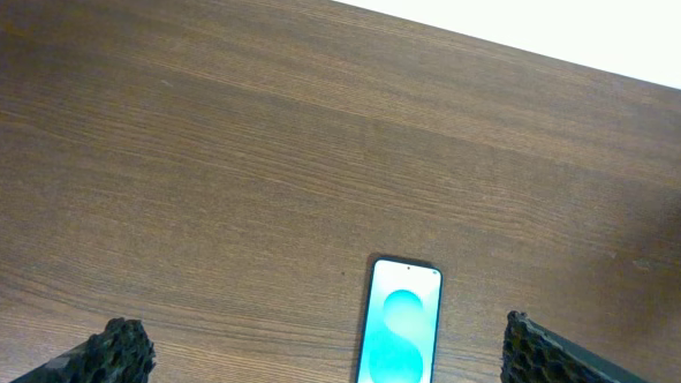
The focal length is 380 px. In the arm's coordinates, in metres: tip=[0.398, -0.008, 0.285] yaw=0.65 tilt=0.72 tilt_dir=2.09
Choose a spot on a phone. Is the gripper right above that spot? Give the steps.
Phone: pixel (401, 320)
Going straight down, the gripper lands at: (292, 314)
Error right in the picture ~ 0.111 m
Error up in the picture ~ -0.004 m
Picture right, in the arm's axes = (cos(yaw), sin(yaw)) = (cos(0.65), sin(0.65)) = (0.796, 0.605)
Picture up, in the arm's axes = (-sin(yaw), cos(yaw)) = (-0.605, 0.796)
Move = error right * picture right + error up * picture up = 0.111 * (0.796, 0.605) + (-0.004) * (-0.605, 0.796) = (0.091, 0.064) m
New position = tip + move = (0.398, -0.008) + (0.091, 0.064) = (0.489, 0.056) m
Length of the move = sqrt(0.091**2 + 0.064**2) = 0.111 m
Lined up (within 0.02 m)? 0.111 >= 0.02, so no
